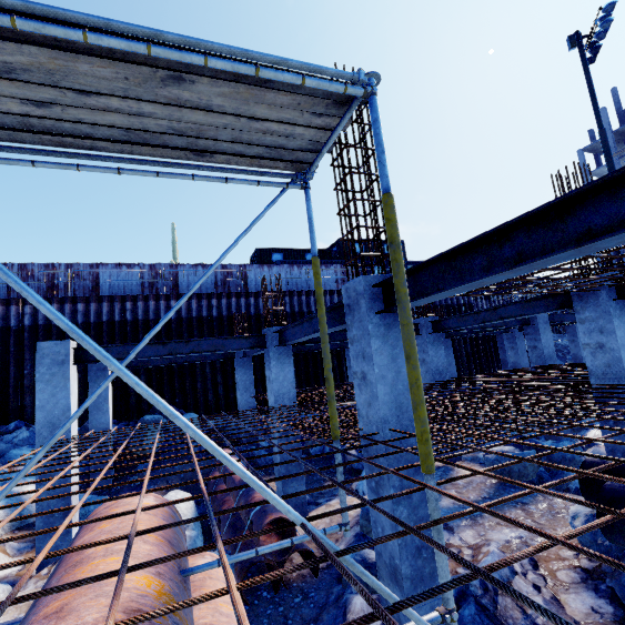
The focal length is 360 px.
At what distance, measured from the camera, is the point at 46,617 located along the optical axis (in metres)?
2.18

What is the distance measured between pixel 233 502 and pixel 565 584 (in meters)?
6.58

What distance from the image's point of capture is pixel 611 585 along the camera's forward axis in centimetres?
462

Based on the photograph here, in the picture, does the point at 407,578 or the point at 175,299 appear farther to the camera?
the point at 175,299

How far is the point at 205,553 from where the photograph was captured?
16.5ft

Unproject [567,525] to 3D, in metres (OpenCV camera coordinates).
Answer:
(4.40, 3.68, 6.21)

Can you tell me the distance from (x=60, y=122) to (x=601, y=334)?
8.54m

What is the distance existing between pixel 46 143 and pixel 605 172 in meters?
72.0

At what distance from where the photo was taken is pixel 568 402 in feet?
16.6

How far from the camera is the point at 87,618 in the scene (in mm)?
2067

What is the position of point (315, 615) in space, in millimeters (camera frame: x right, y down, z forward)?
(43, 4474, 5242)

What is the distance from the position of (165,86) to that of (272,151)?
123 centimetres

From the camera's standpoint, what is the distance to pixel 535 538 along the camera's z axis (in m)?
5.93

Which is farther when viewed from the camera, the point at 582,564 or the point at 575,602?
the point at 582,564

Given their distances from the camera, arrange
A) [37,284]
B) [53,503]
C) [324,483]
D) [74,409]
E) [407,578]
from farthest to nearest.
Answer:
[37,284]
[324,483]
[74,409]
[53,503]
[407,578]

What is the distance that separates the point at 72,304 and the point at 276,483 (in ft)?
43.5

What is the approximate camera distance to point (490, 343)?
99.2 ft

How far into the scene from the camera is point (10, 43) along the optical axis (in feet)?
7.36

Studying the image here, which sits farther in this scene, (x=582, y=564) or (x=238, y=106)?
(x=582, y=564)

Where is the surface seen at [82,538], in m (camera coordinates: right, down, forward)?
(-2.20, 2.16, 3.35)

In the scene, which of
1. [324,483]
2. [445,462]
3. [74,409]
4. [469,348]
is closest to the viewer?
[445,462]

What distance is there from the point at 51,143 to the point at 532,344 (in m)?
14.7

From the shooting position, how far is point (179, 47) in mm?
2460
